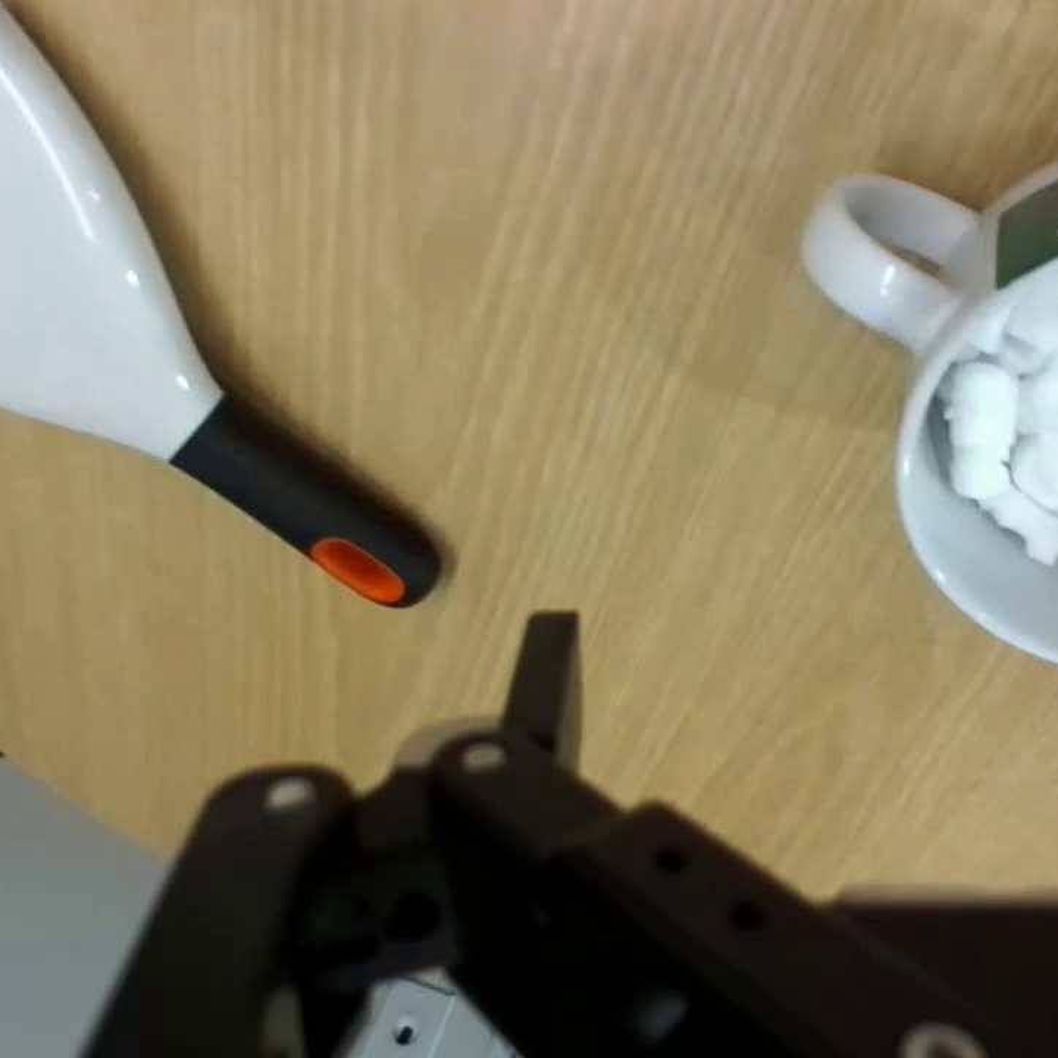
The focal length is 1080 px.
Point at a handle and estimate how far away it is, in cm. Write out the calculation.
Pixel: (241, 457)
Opposite edges: (199, 427), (431, 589)
Apparent span = √((431 − 199)² + (589 − 427)²) = 283 px
Actual span ≈ 9.9 cm
Depth = focal length × actual span ÷ apparent span = 1080 × 9.9 ÷ 283 = 37.8 cm
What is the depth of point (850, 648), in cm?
40.8
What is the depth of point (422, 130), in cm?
32.2
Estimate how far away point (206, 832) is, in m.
0.102
